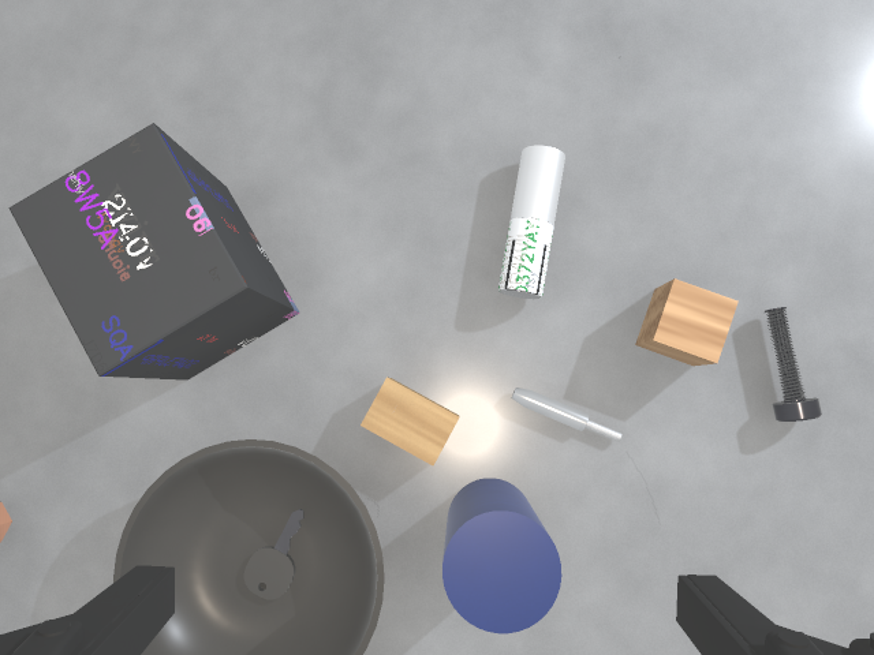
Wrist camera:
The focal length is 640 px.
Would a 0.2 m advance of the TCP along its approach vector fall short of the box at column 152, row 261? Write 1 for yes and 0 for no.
0

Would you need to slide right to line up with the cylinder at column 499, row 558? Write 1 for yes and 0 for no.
1

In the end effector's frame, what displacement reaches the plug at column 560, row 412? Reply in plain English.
To get to the plug at column 560, row 412: 0.061 m right, 0.007 m up and 0.165 m forward.

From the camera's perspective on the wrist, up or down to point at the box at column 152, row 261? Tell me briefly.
Up, in the image.

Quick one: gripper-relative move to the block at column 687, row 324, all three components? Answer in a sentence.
Go 0.113 m right, 0.050 m up and 0.148 m forward.

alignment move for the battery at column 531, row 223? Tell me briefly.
About 0.047 m right and 0.095 m up.

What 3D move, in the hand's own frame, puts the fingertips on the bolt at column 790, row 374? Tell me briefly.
Looks like 0.164 m right, 0.026 m up and 0.158 m forward.

